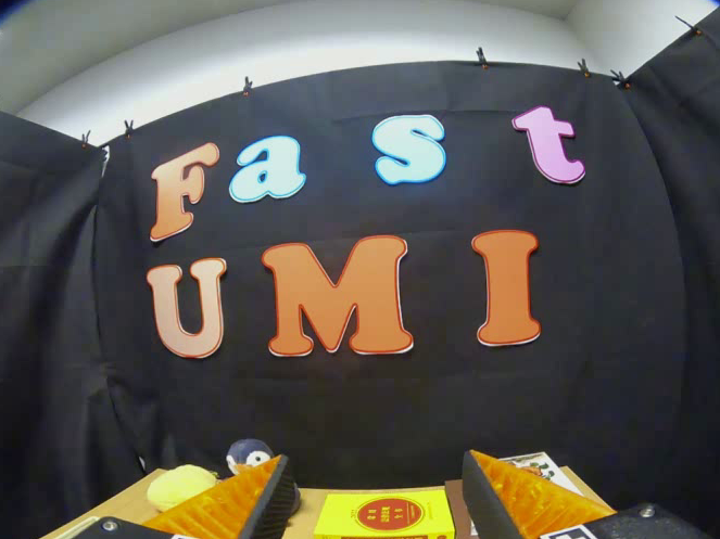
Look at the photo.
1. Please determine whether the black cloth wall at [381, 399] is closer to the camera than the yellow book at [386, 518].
no
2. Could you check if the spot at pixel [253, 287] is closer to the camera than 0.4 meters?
no
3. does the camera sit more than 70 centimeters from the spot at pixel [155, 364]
yes
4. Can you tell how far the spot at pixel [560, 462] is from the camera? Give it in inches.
26.9 inches
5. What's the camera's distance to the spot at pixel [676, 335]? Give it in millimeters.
667 millimeters
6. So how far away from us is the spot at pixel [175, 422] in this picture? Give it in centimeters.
94.2 centimeters
